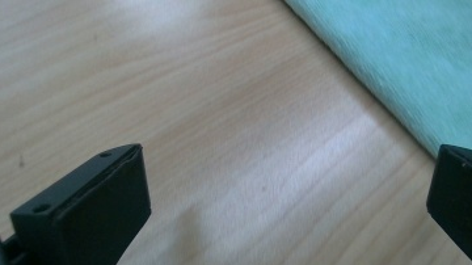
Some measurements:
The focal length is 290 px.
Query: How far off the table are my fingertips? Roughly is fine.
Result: The tips are 16mm up.
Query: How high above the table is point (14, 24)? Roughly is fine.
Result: Its height is 0mm.
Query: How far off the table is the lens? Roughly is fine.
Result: It's 118mm up.
